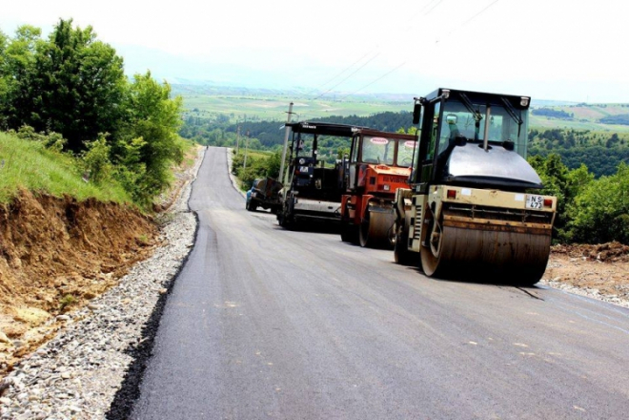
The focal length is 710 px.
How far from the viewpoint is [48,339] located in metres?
8.02

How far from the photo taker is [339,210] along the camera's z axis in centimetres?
2722

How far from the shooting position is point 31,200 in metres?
13.7

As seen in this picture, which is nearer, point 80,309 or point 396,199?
point 80,309

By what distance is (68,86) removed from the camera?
115 ft

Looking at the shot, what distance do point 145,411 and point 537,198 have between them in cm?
890

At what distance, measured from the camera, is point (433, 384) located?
554cm

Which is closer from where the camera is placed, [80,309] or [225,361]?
[225,361]

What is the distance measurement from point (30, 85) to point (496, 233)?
29.1m

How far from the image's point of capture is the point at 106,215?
2041 cm

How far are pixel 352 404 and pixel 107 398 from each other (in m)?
1.76

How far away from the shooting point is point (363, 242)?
69.9 feet

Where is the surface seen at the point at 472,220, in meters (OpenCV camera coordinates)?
(2.66, 0.17, 11.91)

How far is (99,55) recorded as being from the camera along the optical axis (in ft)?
118

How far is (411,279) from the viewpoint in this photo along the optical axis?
12273 millimetres

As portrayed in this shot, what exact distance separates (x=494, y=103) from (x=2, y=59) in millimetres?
37028

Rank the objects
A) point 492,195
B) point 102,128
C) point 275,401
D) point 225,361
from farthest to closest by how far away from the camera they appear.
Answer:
point 102,128
point 492,195
point 225,361
point 275,401

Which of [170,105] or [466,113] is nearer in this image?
[466,113]

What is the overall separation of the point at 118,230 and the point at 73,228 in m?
4.60

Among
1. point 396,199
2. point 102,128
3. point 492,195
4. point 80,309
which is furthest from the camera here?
point 102,128

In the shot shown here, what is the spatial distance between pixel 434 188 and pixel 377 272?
1862 millimetres

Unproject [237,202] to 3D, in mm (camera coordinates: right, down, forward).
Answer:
(-7109, -662, 65438)

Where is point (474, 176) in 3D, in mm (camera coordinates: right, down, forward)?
(2783, -590, 12312)
